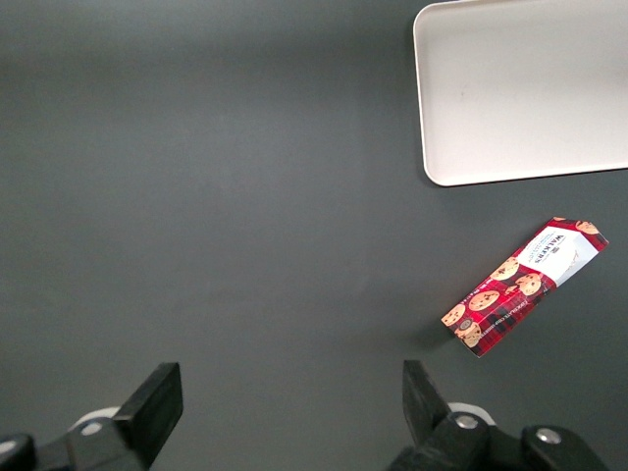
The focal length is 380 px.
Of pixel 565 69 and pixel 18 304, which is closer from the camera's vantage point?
pixel 565 69

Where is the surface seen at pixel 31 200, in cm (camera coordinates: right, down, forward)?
(-45.5, -6.4, 60.3)

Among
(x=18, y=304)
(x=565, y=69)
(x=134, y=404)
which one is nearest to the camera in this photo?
(x=134, y=404)

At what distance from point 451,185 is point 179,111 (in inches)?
17.16

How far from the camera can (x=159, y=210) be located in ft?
1.966

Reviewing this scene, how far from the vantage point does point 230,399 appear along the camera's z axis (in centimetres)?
62.0

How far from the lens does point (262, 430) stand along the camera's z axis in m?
0.623

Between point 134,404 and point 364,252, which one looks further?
point 364,252

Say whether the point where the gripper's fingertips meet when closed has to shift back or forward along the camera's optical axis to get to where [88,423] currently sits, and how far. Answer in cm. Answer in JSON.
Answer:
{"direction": "back", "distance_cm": 6.0}

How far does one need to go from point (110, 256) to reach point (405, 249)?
47.0 centimetres

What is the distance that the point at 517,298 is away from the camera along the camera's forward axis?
508 mm

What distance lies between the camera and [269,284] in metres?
0.603

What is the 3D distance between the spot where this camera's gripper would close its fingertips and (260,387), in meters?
0.497

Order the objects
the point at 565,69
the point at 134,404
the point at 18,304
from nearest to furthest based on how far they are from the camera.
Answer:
the point at 134,404 → the point at 565,69 → the point at 18,304

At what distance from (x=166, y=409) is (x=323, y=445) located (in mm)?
565

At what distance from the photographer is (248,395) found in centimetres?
61.9

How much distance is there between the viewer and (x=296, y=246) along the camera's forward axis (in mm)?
598

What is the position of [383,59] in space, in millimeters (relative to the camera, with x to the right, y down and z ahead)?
(100, -273, 571)

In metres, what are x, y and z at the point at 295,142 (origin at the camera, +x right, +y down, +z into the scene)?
(-0.032, -0.150, 0.585)

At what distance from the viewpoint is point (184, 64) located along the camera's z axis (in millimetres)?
579

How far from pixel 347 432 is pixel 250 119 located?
52.3cm

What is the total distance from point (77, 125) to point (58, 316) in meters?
0.309

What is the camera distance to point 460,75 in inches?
22.50

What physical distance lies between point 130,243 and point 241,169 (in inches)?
8.45

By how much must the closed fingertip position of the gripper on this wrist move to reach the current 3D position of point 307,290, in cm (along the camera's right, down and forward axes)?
(-0.2, 2.7, 43.9)

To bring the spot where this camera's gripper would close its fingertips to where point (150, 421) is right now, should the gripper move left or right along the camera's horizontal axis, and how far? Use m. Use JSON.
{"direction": "left", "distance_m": 0.041}

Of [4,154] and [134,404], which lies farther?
[4,154]
